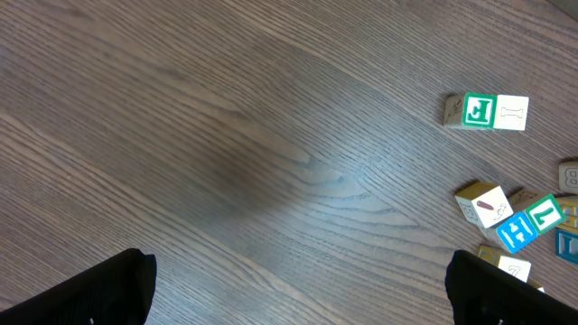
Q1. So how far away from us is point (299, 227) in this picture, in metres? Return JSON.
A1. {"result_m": 0.300}

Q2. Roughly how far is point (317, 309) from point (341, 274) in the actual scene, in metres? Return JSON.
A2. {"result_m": 0.045}

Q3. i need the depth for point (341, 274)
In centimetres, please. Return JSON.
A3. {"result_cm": 30.4}

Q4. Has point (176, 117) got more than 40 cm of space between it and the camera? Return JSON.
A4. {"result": false}

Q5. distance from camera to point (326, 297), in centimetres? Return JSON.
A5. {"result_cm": 30.5}

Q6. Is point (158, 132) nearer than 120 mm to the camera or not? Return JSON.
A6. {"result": false}

